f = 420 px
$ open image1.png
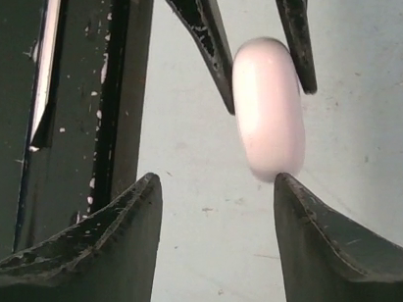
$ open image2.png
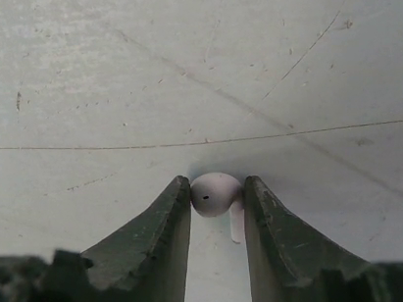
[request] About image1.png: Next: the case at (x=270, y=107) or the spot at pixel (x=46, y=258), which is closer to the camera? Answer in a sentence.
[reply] The spot at pixel (x=46, y=258) sits closer.
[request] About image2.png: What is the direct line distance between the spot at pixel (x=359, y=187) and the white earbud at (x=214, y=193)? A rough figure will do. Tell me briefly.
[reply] roughly 5 cm
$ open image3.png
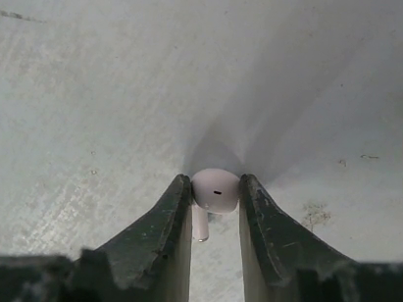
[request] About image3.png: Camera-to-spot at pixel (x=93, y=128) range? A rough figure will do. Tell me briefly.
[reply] 15 cm, roughly.
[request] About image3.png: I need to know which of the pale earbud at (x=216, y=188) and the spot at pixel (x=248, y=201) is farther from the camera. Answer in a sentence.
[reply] The pale earbud at (x=216, y=188) is the more distant one.
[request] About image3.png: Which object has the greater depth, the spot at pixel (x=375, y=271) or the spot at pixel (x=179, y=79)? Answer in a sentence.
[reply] The spot at pixel (x=179, y=79) is deeper.
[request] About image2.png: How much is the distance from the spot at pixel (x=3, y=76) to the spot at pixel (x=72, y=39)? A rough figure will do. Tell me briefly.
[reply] Approximately 3 cm.
